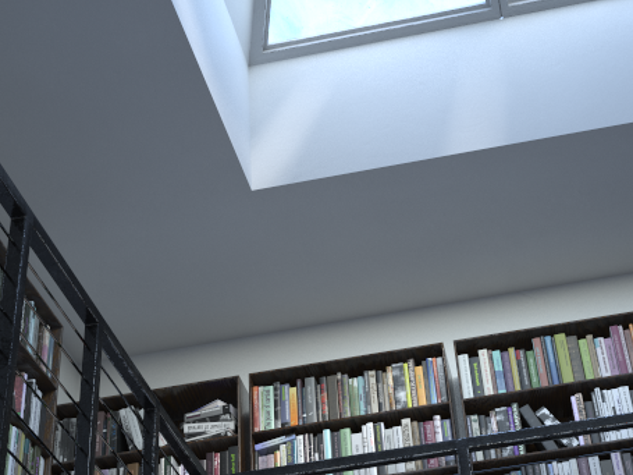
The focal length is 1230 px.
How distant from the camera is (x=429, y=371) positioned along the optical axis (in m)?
5.21

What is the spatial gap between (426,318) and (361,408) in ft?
2.23

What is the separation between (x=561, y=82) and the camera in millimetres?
4946

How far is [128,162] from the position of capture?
15.7 ft

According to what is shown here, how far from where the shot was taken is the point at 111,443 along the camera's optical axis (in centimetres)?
533

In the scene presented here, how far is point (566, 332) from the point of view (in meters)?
5.21

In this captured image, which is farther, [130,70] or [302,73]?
[302,73]

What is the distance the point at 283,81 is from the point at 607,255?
5.34 ft

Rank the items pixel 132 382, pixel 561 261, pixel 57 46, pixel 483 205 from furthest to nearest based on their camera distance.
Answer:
1. pixel 561 261
2. pixel 483 205
3. pixel 57 46
4. pixel 132 382

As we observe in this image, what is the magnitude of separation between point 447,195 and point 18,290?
96.5 inches

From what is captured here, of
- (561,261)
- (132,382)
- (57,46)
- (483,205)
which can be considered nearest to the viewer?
(132,382)

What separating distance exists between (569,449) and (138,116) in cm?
211

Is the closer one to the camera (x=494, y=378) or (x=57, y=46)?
(x=57, y=46)

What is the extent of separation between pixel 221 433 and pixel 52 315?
2.90ft

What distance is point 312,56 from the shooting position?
17.5 feet

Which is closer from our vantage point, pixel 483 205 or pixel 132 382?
pixel 132 382

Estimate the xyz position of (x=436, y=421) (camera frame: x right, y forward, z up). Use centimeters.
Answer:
(49, 505, -76)

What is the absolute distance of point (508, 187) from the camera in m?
5.03

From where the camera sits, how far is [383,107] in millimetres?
5074

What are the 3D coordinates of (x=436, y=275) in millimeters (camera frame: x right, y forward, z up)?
(536, 5502, -168)

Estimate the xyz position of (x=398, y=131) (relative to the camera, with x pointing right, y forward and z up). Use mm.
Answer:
(333, 4983, 428)

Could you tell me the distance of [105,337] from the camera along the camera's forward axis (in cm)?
355

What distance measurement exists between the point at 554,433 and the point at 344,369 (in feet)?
4.51
